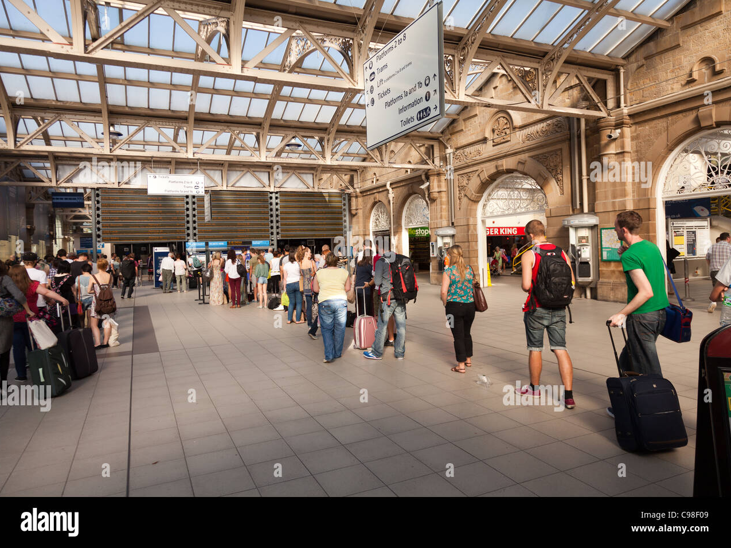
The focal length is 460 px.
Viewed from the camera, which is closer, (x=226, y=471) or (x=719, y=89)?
(x=226, y=471)

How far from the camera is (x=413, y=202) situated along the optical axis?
19.8 metres

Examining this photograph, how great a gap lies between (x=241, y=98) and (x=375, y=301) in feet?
33.5

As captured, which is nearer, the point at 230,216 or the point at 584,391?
the point at 584,391

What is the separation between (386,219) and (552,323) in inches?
709

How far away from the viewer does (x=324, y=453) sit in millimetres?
3347

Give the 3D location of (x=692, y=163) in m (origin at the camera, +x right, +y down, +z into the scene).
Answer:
(6.95, -2.36, 9.73)

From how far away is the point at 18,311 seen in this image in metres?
5.14

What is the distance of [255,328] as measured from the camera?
924 cm

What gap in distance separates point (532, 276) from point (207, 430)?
3.16 metres

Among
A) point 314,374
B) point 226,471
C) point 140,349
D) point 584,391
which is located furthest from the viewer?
point 140,349

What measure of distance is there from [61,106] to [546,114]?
14059 millimetres

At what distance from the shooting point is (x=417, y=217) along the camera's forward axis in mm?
19707

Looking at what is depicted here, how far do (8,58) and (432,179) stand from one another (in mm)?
13059

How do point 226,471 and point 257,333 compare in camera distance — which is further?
point 257,333

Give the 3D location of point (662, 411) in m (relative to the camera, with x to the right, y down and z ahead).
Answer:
(1.98, 0.92, 3.05)

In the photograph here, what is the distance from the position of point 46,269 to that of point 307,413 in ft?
31.6

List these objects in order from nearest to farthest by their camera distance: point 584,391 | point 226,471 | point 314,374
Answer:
point 226,471, point 584,391, point 314,374

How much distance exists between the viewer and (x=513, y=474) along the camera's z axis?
294 centimetres

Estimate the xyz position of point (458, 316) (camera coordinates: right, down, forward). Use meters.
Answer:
(1.11, 0.50, 5.46)

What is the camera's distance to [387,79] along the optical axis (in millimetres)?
5434

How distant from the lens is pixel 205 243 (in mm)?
20845
